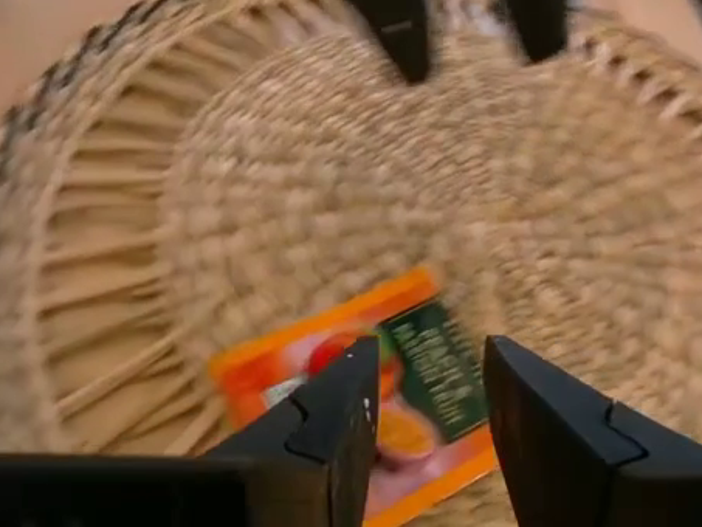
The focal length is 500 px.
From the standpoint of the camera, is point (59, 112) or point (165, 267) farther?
point (59, 112)

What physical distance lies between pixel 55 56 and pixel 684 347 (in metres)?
0.274

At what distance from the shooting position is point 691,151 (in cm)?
24.3

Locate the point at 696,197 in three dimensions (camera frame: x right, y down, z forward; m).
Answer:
(0.160, -0.031, 0.224)

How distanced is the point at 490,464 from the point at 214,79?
183mm

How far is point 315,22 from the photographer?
0.809 feet

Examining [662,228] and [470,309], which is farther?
[662,228]

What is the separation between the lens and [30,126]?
0.624 feet

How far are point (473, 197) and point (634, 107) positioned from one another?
0.120 meters

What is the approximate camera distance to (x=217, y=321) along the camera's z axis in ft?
0.521

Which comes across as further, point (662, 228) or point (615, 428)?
point (662, 228)

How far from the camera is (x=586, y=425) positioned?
0.064 m

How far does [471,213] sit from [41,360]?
6.05 inches

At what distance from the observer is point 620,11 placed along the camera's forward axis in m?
0.318

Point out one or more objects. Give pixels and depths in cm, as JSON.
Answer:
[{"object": "sachet", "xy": [408, 433], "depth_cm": 14.5}]

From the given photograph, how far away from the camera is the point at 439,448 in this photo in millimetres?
143

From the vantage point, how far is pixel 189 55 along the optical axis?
8.74 inches

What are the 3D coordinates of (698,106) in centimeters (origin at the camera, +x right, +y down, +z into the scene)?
(19.1, -8.7, 26.7)
